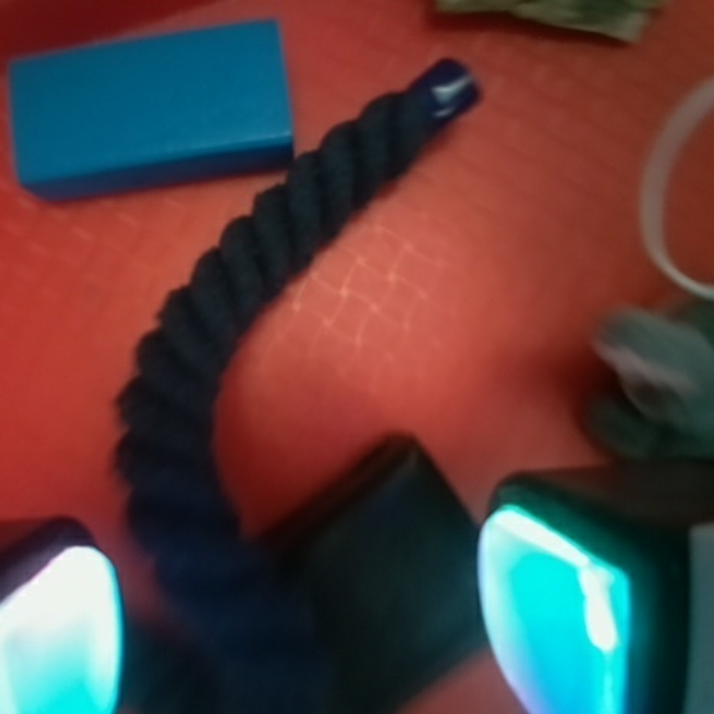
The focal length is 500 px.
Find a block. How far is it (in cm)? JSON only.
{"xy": [154, 108], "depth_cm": 10.4}
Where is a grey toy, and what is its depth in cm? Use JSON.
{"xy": [711, 388], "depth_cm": 8.1}
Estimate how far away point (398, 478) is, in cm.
9.6
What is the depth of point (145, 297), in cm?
11.7
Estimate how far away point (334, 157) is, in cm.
10.1
